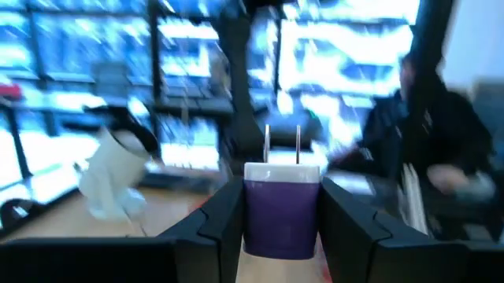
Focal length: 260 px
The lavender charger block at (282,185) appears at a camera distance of 0.091 m.
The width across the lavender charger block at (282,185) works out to 0.025 m.
